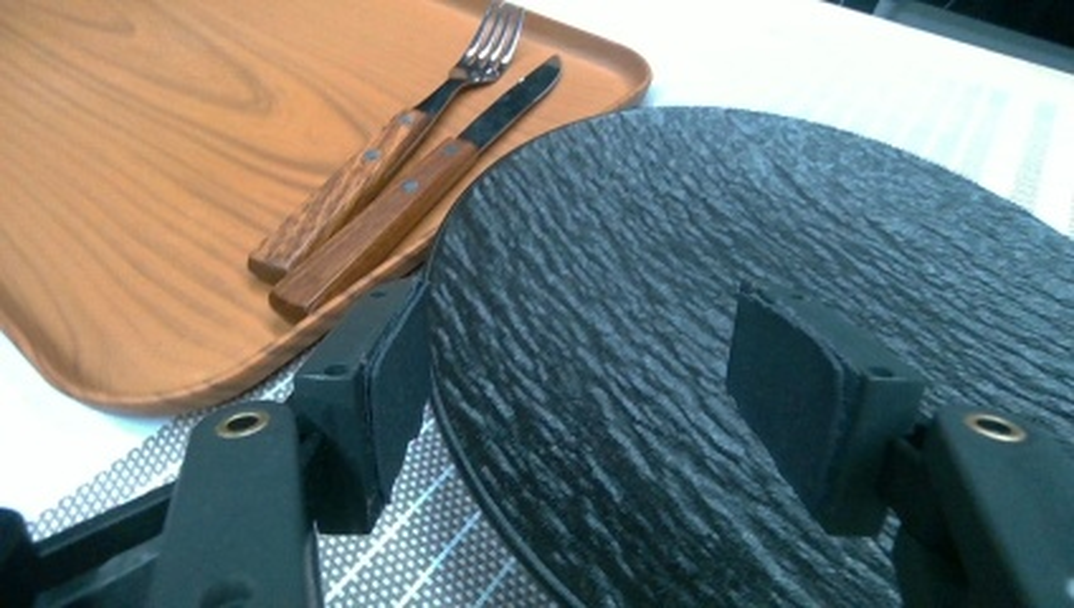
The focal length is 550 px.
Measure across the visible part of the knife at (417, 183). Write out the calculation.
Real size: about 1.4 cm
Edge pixels: (408, 172), (434, 203)
Size in the image = sqrt((434 - 408)^2 + (203 - 172)^2) = 40 px
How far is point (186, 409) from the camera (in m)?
0.13
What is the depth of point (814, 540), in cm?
11.7
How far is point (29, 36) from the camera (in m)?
0.26
